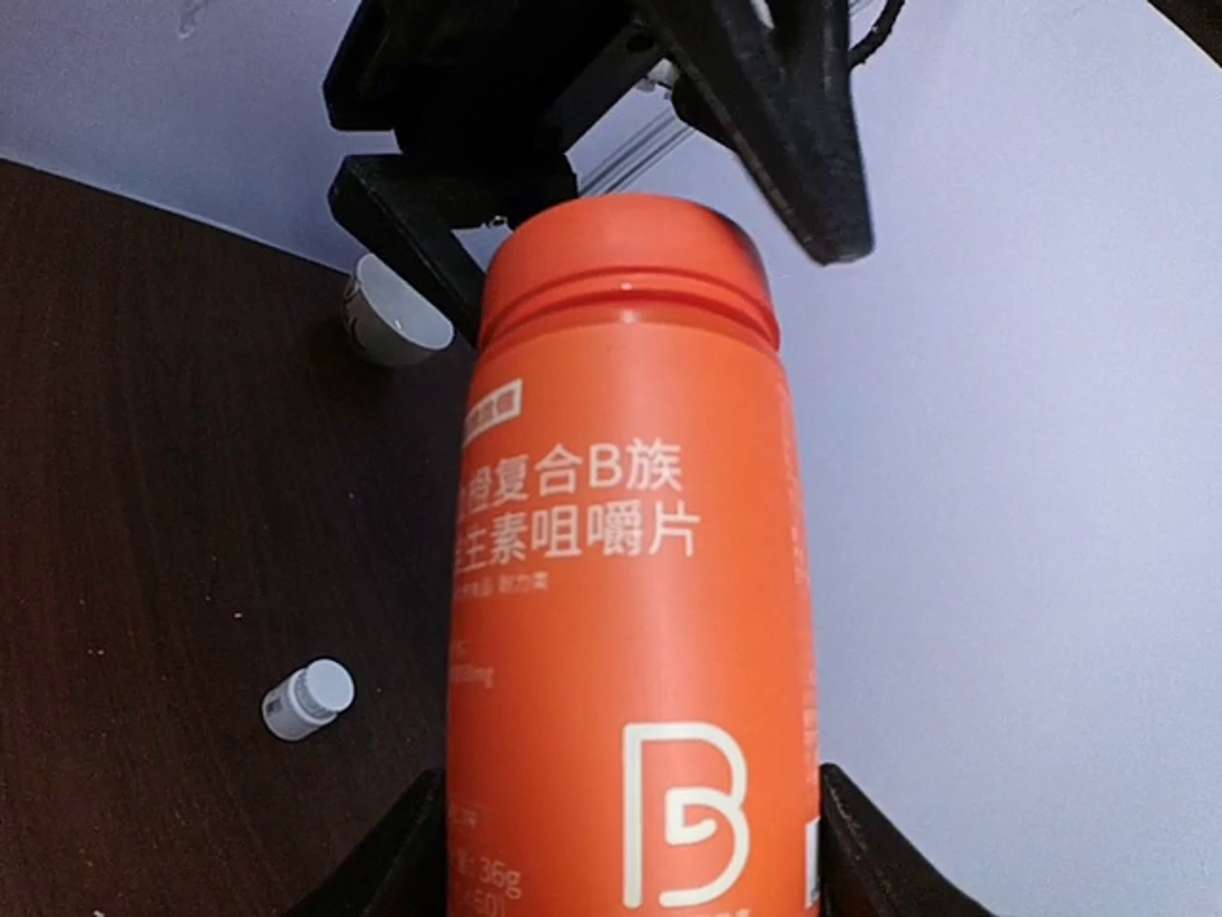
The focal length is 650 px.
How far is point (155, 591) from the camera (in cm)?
29.4
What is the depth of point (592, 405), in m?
0.077
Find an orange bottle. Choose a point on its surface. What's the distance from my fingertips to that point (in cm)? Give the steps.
Where the fingertips would meet: pixel (630, 800), depth ≈ 9.2 cm
Orange bottle: pixel (634, 768), depth ≈ 6.2 cm
Ahead = object depth - fingertip depth = 6.2 - 9.2 = -3.0 cm
Right of the fingertips ≈ 0.0 cm
Down from the fingertips ≈ -2.2 cm
Distance = √(ahead² + right² + down²) = √((-3.0)² + 0.0² + (-2.2)²) = 3.7 cm
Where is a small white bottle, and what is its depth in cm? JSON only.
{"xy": [308, 702], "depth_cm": 28.9}
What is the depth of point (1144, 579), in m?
0.459
